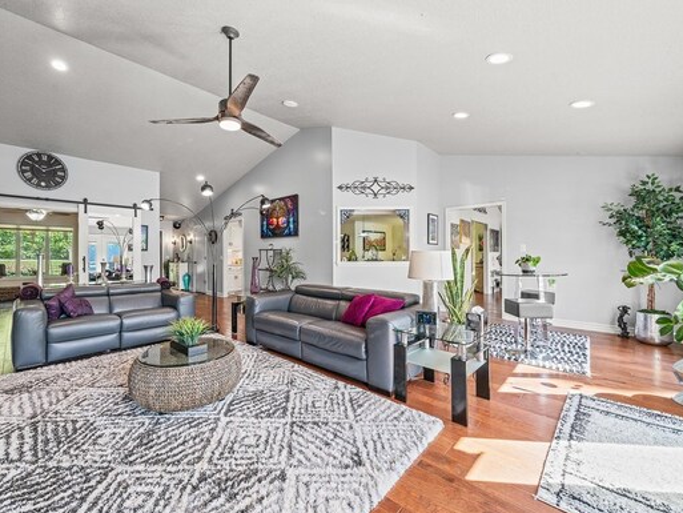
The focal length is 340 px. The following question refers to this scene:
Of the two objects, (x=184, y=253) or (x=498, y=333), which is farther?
(x=184, y=253)

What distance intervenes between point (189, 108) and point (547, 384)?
5643 millimetres

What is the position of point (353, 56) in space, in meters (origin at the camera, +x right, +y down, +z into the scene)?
(0.09, -1.84, 3.16)

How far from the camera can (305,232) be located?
6.03 metres

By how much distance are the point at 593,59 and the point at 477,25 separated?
101 cm

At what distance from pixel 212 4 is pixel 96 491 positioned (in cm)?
326

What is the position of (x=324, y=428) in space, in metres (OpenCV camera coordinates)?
(-0.13, 1.14, 2.29)

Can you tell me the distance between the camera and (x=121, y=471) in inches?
69.2

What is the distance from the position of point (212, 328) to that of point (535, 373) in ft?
13.2

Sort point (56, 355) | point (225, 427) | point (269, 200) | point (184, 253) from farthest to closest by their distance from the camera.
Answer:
point (184, 253), point (269, 200), point (56, 355), point (225, 427)

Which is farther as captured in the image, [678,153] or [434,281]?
[678,153]

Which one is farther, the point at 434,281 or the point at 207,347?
the point at 434,281

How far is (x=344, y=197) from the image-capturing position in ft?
18.4

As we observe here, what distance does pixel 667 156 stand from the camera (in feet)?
16.9

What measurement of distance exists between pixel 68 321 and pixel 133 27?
3.04 m

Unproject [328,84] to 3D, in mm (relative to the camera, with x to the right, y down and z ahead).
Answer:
(-172, -1953, 3878)

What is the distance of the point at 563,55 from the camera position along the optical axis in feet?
9.17

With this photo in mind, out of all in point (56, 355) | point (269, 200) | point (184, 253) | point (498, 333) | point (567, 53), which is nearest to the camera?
point (567, 53)

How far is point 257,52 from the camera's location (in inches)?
128

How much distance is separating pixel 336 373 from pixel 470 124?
3.50 meters

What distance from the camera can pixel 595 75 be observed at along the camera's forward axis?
3.04 metres

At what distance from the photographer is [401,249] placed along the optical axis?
561 centimetres

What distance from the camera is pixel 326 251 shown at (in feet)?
18.8
